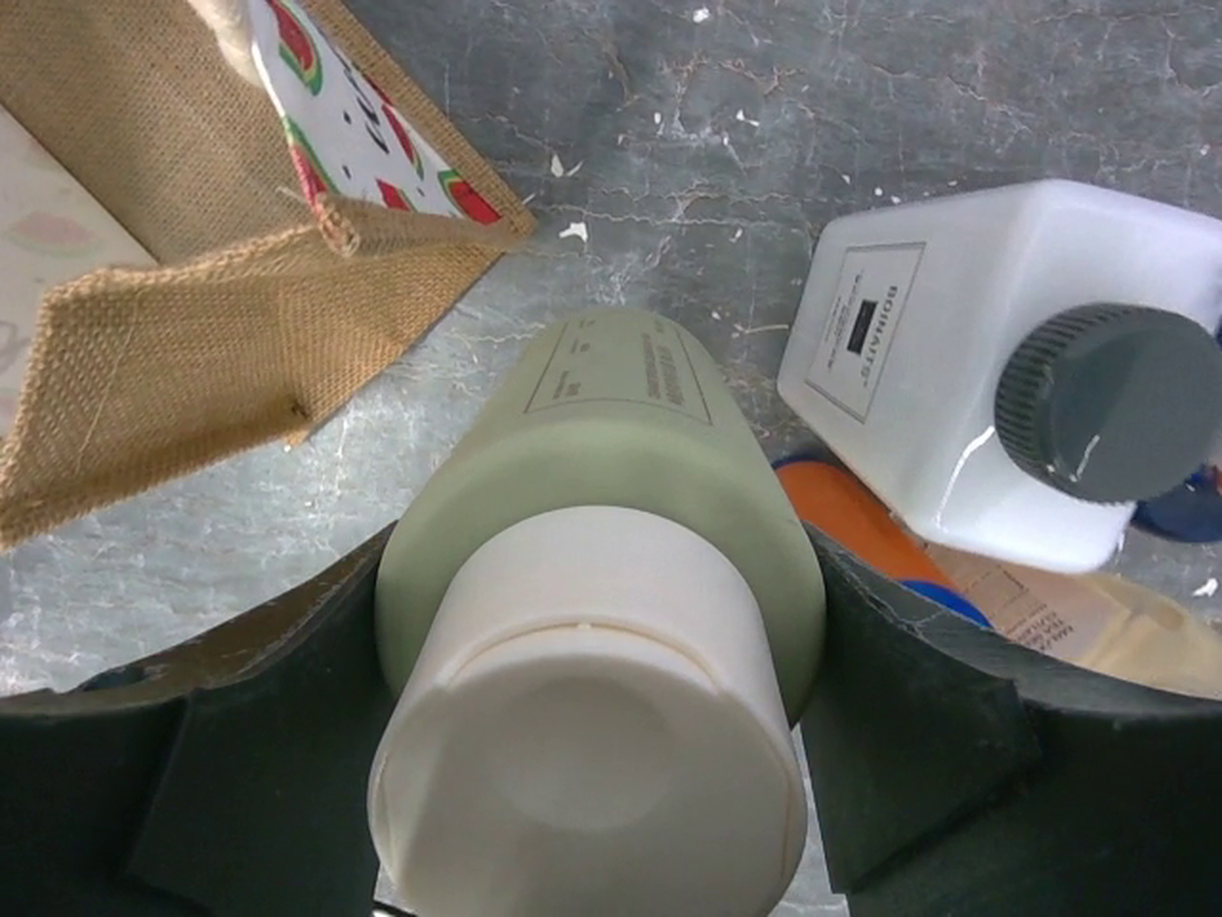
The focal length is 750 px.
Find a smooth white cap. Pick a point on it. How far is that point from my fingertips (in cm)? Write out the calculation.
Where the fingertips would meet: pixel (601, 545), depth ≈ 14.9 cm
Smooth white cap: pixel (587, 759), depth ≈ 7.6 cm
Ahead = object depth - fingertip depth = 7.6 - 14.9 = -7.3 cm
Right of the fingertips ≈ -0.1 cm
Down from the fingertips ≈ 1.4 cm
Distance = sqrt(ahead^2 + right^2 + down^2) = sqrt((-7.3)^2 + (-0.1)^2 + 1.4^2) = 7.4 cm
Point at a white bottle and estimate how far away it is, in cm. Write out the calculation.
Position in the image: (1003, 354)
Edge pixels: (962, 549), (1054, 182)
Size in pixels = sqrt((1054 - 962)^2 + (549 - 182)^2) = 378 px
True size ≈ 7.3 cm
Depth = focal length * true size / size in pixels = 750 * 7.3 / 378 = 14.5 cm
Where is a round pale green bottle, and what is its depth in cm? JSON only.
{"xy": [617, 411], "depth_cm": 10.6}
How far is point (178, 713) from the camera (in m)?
0.062
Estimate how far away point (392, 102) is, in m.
0.281
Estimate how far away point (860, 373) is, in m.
0.203
